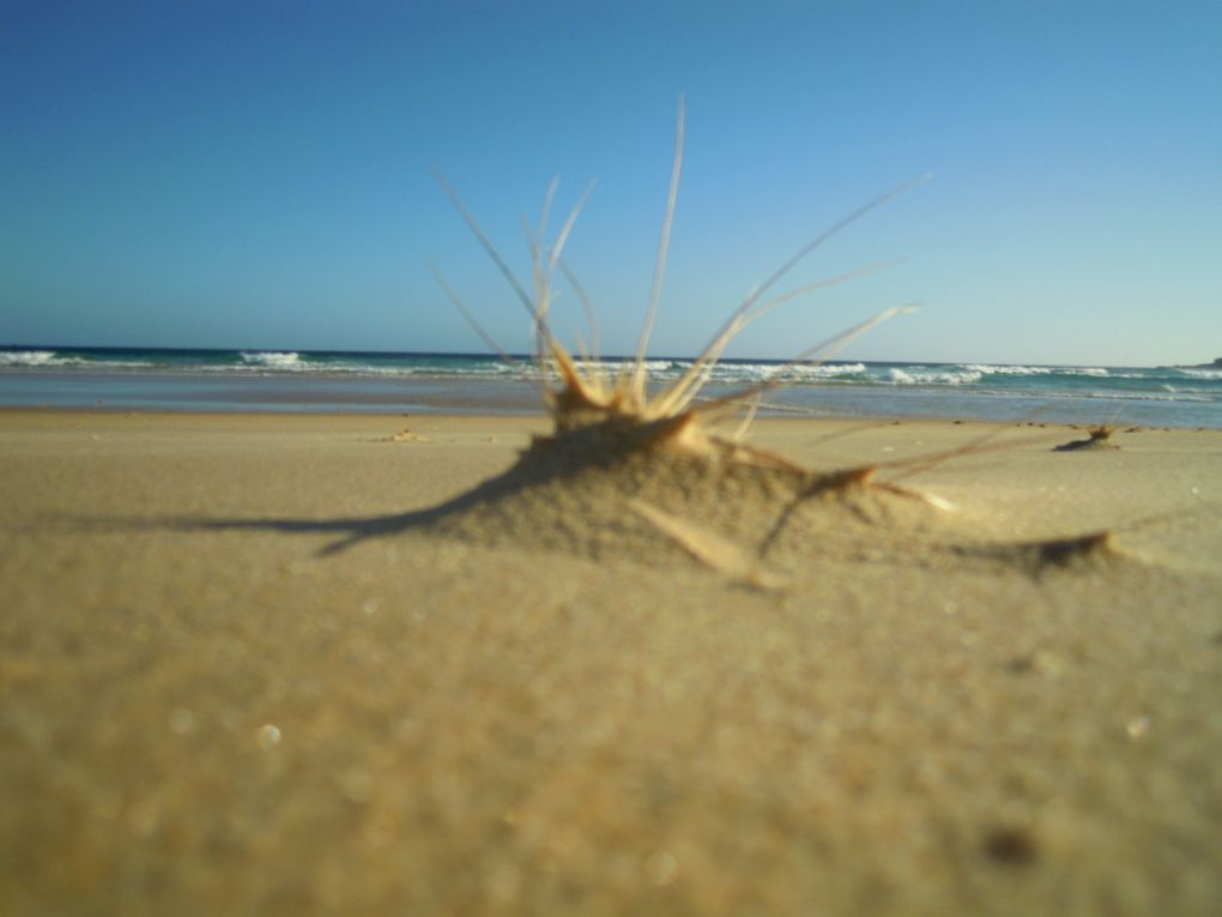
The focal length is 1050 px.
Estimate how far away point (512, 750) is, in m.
0.295
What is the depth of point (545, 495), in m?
0.477
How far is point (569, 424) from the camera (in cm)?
50.9
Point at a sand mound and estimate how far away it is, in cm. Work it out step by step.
Pixel: (720, 511)
Edges: (431, 511), (1106, 546)
Span in pixels = √((1106 − 431)² + (546 − 511)²) = 676 px
True span ≈ 30.0 cm
Depth = focal length × true span ÷ span in pixels = 1050 × 30.0 ÷ 676 = 46.6 cm
